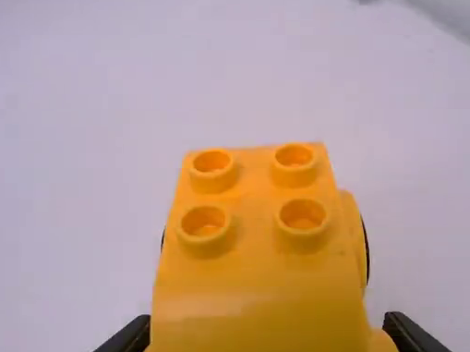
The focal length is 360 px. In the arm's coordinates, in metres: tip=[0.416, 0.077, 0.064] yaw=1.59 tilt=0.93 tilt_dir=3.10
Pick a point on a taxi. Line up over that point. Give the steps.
Taxi: pixel (259, 291)
Where the gripper would land: (274, 334)
Gap right in the image ~ -0.006 m
Gap up in the image ~ 0.001 m
Image right, in the arm's axes = (cos(yaw), sin(yaw)) = (cos(1.59), sin(1.59)) = (-0.019, 1.000)
Image up, in the arm's axes = (-sin(yaw), cos(yaw)) = (-1.000, -0.019)
Move = gap right * image right + gap up * image up = -0.006 * (-0.019, 1.000) + 0.001 * (-1.000, -0.019) = (-0.001, -0.006) m
Goal = tip + move = (0.416, 0.077) + (-0.001, -0.006) = (0.415, 0.071) m
Length of the move = sqrt((-0.001)**2 + (-0.006)**2) = 0.006 m
Lined up to begin with (within 0.02 m)? 0.006 < 0.02, so yes
